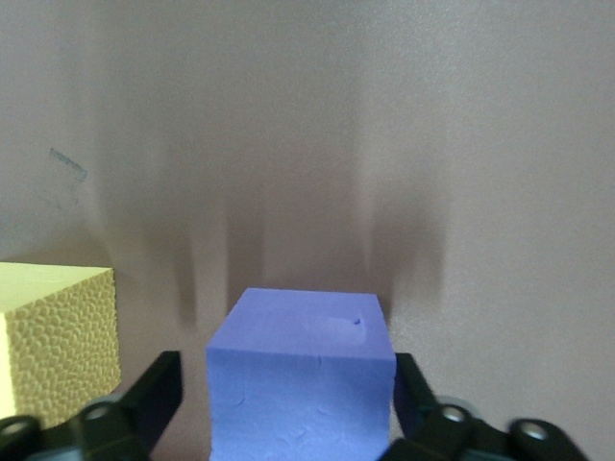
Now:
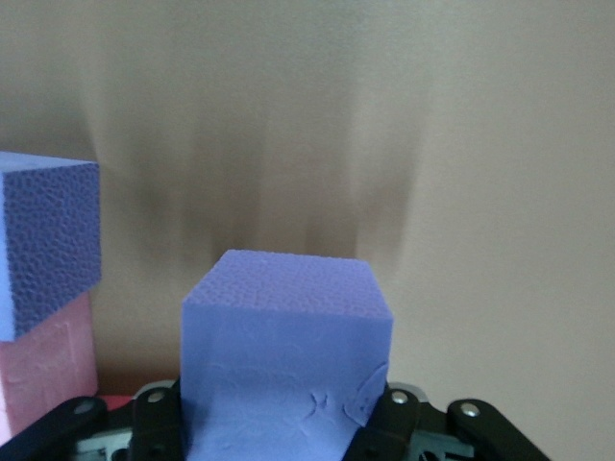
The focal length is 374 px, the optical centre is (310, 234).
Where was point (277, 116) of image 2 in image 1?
[571, 237]
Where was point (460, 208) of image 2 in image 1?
out of view
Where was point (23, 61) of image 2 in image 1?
[310, 203]
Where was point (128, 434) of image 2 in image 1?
on the gripper
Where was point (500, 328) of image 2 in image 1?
out of view
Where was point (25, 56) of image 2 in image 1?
[312, 197]
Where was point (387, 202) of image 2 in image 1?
out of view
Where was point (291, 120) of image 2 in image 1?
[587, 239]
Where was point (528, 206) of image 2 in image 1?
out of view
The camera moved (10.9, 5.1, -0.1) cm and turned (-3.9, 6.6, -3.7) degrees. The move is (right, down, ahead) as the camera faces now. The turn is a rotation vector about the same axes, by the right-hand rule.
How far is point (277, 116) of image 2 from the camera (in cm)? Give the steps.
In image 1: (571, 237)
Lens distortion: small
With the camera's turn undone = (571, 237) rotated by (3.9, -6.6, 3.7) degrees = (512, 227)
Parallax in x = 512 - 277 = 235 px
Pixels from centre = 512 - 310 = 202 px
Depth = (focal length * move right - pixels from centre * move ahead) / parallax = (374 * 10.9 - 202 * (-0.1)) / 235 = (4076.6 - (-20.2)) / 235 = 4096.8 / 235 = 17.4 cm
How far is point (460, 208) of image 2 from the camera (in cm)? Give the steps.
In image 1: out of view, so can't triangulate
Depth by eye ~ 18.3 cm
